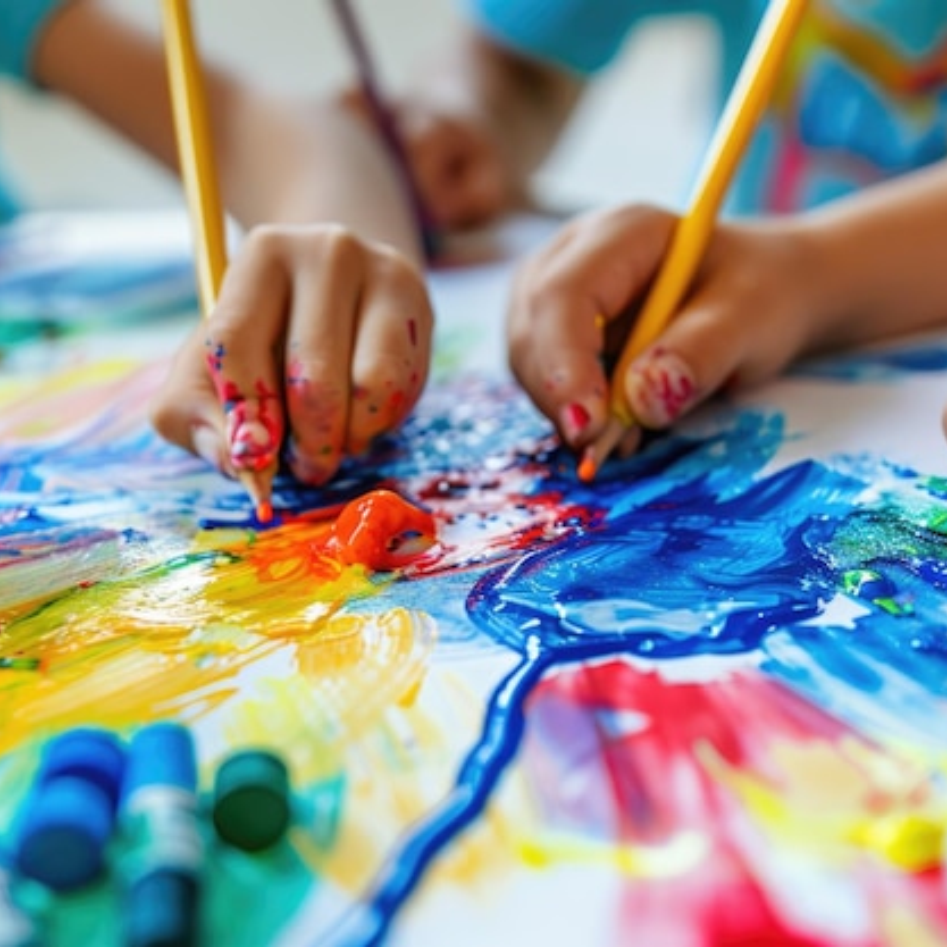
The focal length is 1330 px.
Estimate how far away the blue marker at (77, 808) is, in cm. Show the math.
Edge pixels: (94, 728), (52, 887)
Real size across the line of sight ≈ 3.8 cm
Size in the image = √((94 - 52)² + (887 - 728)²) = 164 px
Depth = focal length · real size / size in the image = 1330 · 3.8 / 164 = 30.8 cm
